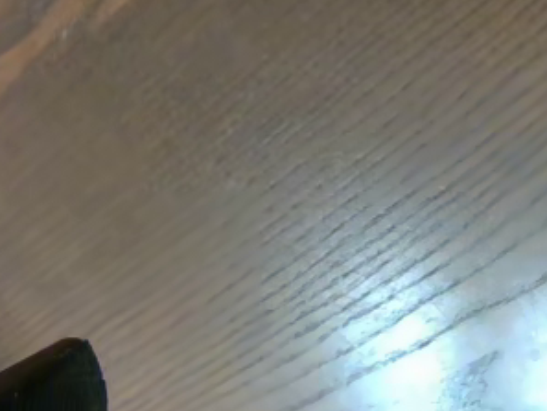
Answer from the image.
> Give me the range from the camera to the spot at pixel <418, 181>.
0.205 m
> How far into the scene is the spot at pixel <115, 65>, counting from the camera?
0.218 m
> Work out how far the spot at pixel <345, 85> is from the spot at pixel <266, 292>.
0.085 m
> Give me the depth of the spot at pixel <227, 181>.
0.223 m
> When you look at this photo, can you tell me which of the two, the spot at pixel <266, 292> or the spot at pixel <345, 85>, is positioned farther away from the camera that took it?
the spot at pixel <266, 292>
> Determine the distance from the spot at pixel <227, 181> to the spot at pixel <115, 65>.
0.056 m
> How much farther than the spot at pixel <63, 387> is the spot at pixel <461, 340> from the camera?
0.127 m
